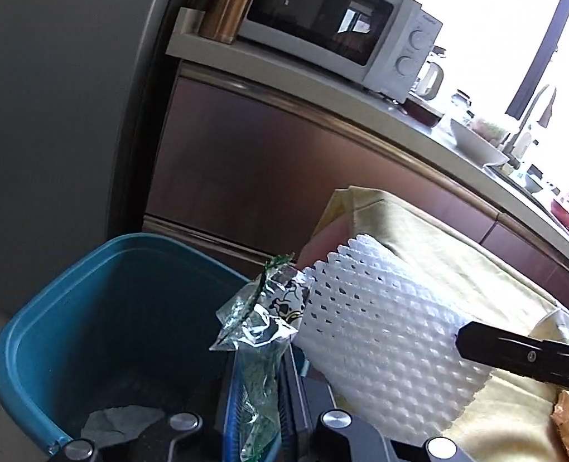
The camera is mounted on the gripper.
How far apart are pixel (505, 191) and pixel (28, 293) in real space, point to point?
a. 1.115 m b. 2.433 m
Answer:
a
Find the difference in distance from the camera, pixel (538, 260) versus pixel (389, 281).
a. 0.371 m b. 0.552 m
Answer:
b
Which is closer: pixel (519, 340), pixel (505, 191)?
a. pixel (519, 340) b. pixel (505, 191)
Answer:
a
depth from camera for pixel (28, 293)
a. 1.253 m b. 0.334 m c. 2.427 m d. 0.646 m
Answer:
d
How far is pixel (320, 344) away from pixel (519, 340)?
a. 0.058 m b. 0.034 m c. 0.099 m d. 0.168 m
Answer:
c
